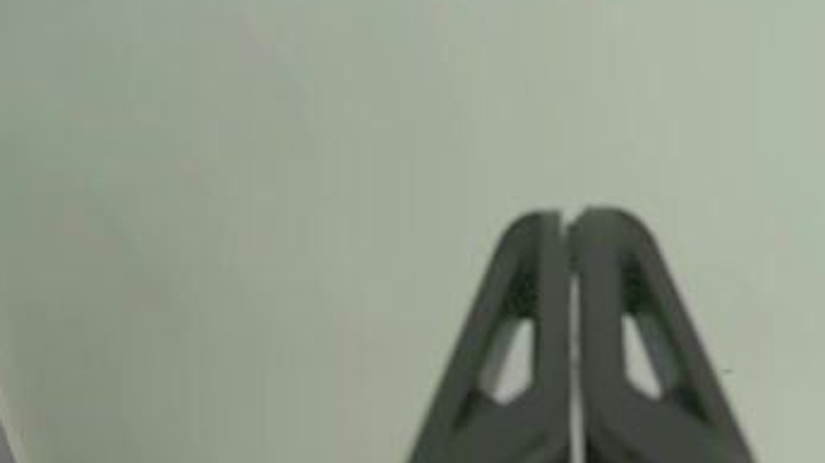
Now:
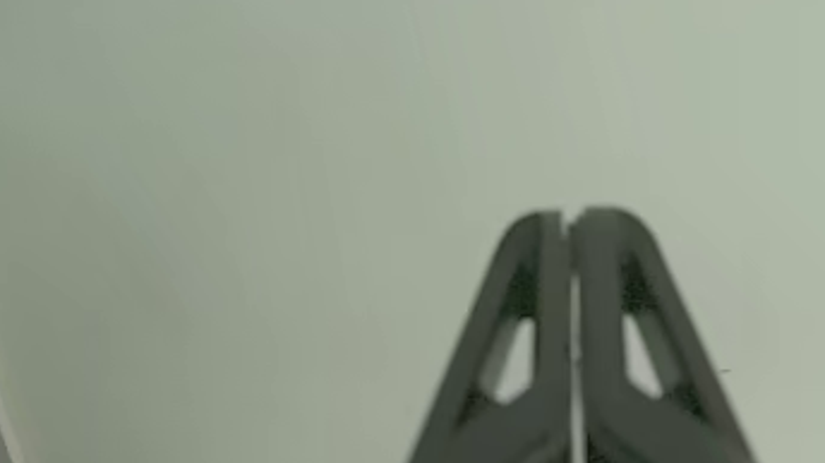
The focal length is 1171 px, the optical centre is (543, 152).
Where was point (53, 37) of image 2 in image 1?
[56, 35]
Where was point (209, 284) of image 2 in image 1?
[212, 282]
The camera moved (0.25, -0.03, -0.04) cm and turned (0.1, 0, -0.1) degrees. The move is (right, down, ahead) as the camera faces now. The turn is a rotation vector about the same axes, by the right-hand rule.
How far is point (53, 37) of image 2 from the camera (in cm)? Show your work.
Same point in image 1: (56, 35)
Lens distortion: small
With the camera's turn undone = (56, 35) rotated by (-0.1, 0, 0.1) degrees = (56, 36)
Shift in x = 56 - 53 = 3 px, too small to triangulate
Depth ≈ 69.4 cm
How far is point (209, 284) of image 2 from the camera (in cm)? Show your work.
Same point in image 1: (212, 282)
Lens distortion: small
With the camera's turn undone = (212, 282) rotated by (-0.1, 0, 0.1) degrees = (212, 283)
Shift in x = 212 - 209 = 3 px, too small to triangulate
Depth ≈ 79.0 cm
